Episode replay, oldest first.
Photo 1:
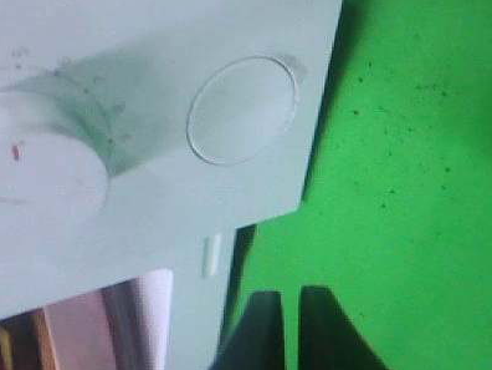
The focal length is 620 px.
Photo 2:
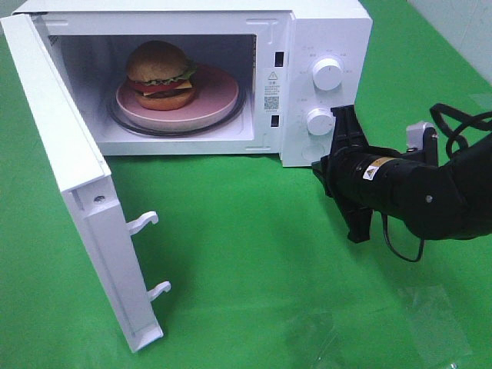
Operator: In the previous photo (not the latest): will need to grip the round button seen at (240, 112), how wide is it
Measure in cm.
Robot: Around 3.3 cm across.
